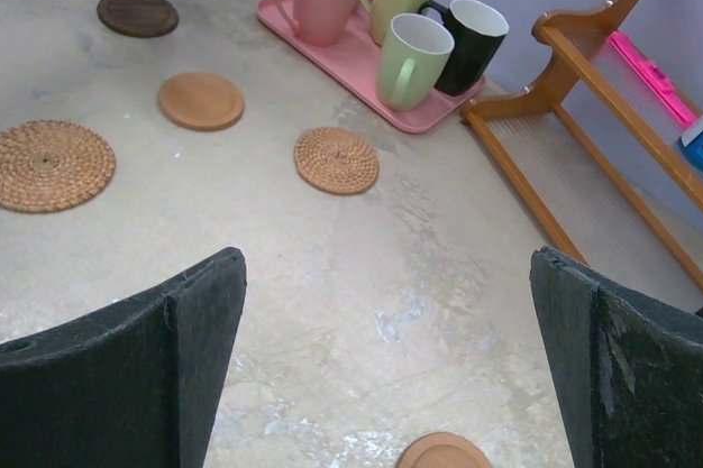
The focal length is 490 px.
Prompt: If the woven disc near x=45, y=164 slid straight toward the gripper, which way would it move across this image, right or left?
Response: right

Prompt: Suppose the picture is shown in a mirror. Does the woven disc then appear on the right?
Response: yes

